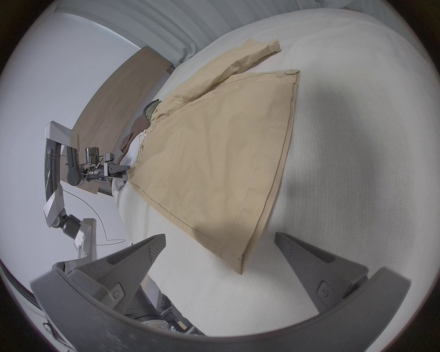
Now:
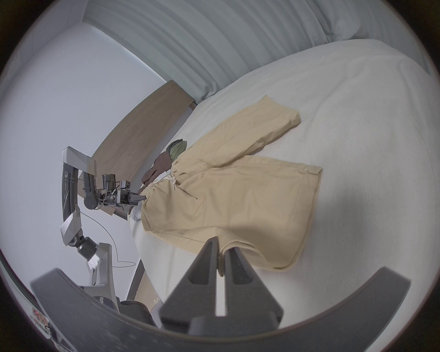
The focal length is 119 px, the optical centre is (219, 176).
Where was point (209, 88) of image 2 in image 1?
[188, 50]
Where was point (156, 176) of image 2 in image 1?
[133, 139]
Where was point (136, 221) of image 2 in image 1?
[119, 190]
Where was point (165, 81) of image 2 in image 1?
[139, 48]
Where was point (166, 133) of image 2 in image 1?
[143, 100]
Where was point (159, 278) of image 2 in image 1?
[138, 238]
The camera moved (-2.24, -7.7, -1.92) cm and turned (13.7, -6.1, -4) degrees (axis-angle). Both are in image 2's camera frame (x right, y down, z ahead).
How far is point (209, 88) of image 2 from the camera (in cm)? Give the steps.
Same point in image 1: (188, 50)
Lens distortion: too large to triangulate
Depth by eye ≈ 114.0 cm
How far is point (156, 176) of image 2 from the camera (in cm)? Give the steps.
Same point in image 1: (133, 139)
Lens distortion: too large to triangulate
Depth by eye ≈ 54.1 cm
